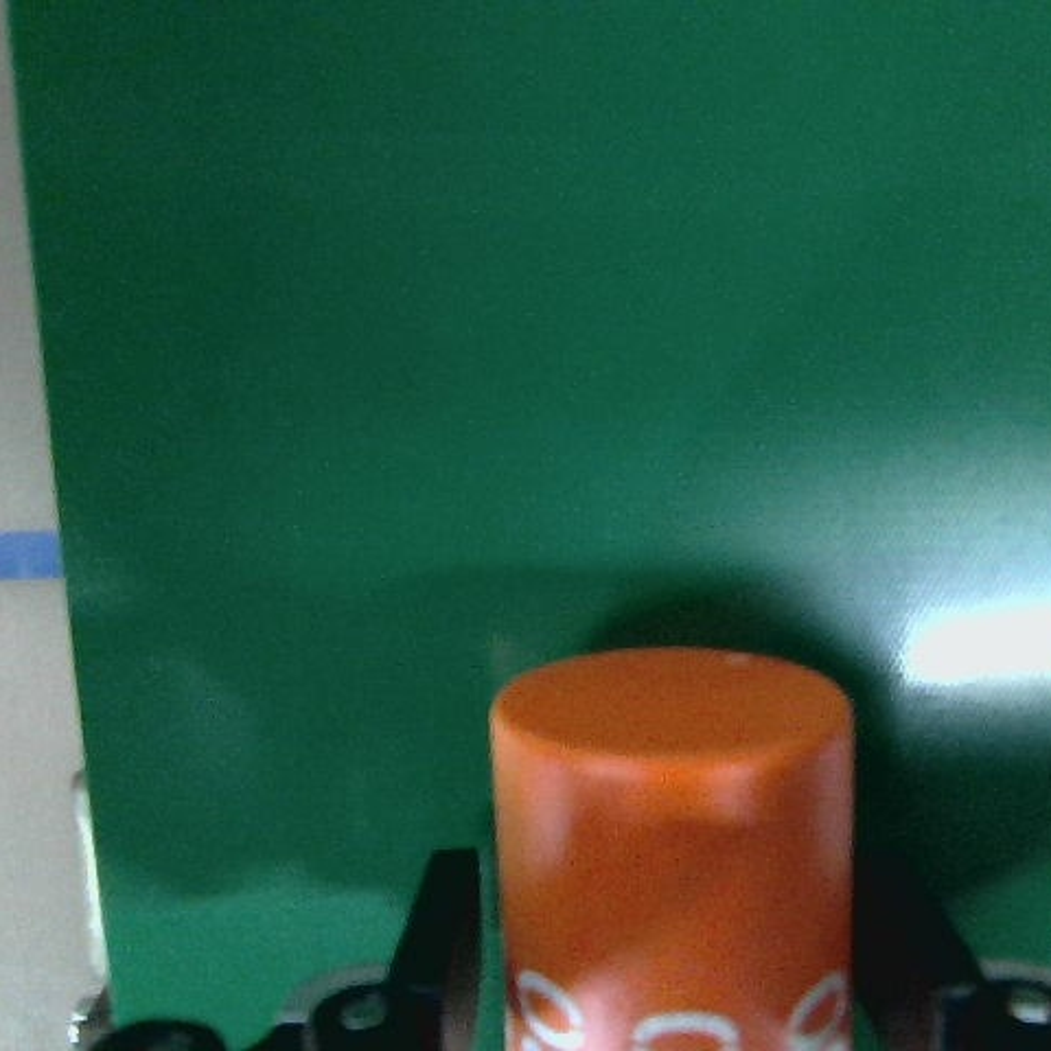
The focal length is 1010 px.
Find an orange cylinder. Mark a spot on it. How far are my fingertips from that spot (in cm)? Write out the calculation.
Where the fingertips would meet: pixel (675, 893), depth ≈ 16.0 cm
Orange cylinder: pixel (675, 782), depth ≈ 11.1 cm
Ahead = object depth - fingertip depth = 11.1 - 16.0 = -4.9 cm
Right of the fingertips ≈ -0.4 cm
Down from the fingertips ≈ -3.0 cm
Distance = √(ahead² + right² + down²) = √((-4.9)² + (-0.4)² + (-3.0)²) = 5.8 cm
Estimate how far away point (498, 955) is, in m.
0.157
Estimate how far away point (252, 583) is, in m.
0.144
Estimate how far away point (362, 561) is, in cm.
14.5
